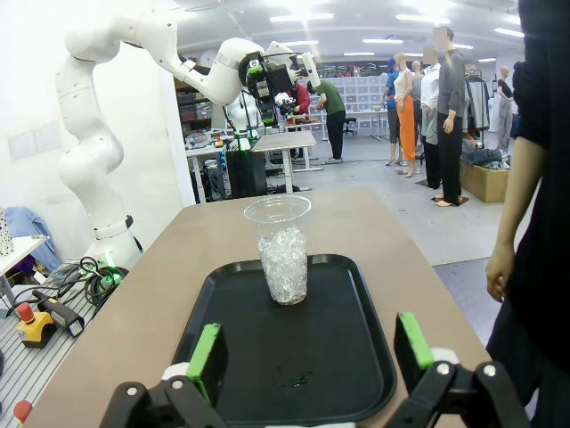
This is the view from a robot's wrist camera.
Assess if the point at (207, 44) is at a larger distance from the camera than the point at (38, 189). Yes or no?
Yes
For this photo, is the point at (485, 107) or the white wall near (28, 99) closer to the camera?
white wall near (28, 99)
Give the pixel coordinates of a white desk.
(287, 141)
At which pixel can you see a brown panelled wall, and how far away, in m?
Not found
